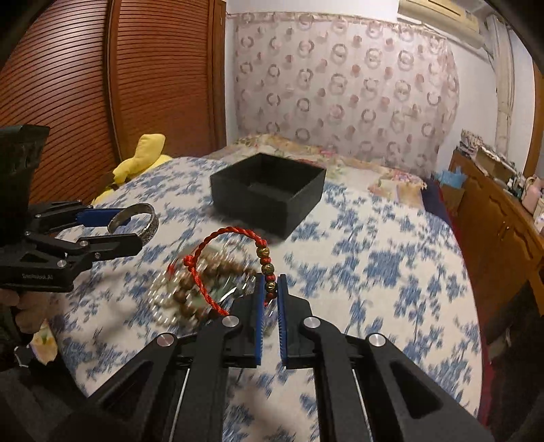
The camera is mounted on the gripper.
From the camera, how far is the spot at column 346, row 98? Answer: about 1615 mm
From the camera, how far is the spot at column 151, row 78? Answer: about 689 mm
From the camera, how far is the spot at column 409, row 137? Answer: about 1541 mm
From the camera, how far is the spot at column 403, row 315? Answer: about 177 mm
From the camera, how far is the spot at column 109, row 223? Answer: about 164 mm
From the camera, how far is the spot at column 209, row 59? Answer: about 965 mm
